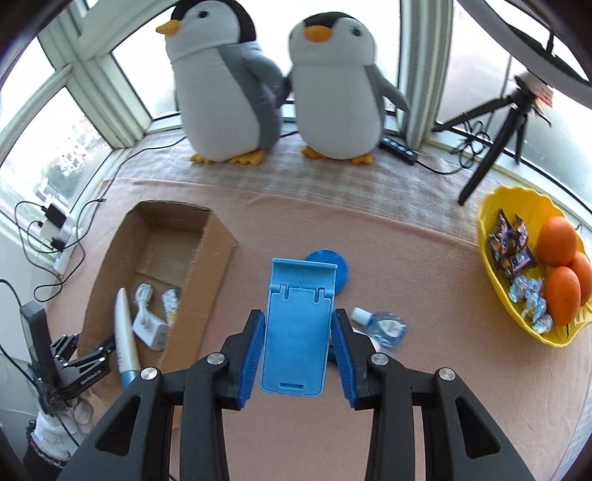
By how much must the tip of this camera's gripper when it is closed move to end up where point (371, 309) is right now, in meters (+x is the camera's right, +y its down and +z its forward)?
(0.074, 0.016, 0.089)

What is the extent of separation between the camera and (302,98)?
0.776ft

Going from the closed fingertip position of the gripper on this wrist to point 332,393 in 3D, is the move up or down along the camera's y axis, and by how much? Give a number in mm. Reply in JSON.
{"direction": "down", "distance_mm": 95}

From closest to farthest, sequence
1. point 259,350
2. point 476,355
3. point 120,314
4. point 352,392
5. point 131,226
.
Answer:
point 352,392 → point 259,350 → point 476,355 → point 120,314 → point 131,226

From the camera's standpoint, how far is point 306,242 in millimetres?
261

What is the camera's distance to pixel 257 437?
179 mm

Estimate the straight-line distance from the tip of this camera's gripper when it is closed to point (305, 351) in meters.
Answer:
0.02

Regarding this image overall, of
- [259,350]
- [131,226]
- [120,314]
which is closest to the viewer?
[259,350]

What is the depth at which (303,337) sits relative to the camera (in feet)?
0.38

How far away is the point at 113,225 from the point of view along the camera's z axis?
351 mm

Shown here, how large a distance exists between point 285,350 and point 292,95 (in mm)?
294

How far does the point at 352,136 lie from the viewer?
0.845 feet

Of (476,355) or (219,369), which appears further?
(476,355)

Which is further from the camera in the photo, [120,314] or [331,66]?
[120,314]

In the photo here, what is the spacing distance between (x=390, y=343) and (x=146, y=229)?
0.36 meters

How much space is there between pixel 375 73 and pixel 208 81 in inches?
8.31

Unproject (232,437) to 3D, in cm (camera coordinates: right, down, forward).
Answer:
(-6.9, 19.5, 18.1)

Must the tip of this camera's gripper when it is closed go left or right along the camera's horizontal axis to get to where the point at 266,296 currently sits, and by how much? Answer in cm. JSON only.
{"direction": "left", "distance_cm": 3.4}

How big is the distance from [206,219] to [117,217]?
0.960 feet

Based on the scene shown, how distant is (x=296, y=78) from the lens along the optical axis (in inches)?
8.52

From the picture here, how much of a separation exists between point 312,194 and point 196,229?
161 millimetres

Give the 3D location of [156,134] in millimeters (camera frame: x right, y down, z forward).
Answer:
(-388, -337, 476)

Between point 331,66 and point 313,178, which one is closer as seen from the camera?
point 331,66

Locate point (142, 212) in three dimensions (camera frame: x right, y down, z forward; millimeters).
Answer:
(-229, -66, 278)

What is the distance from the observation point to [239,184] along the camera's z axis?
0.32 m

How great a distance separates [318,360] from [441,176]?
0.30m

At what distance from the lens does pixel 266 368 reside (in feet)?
0.38
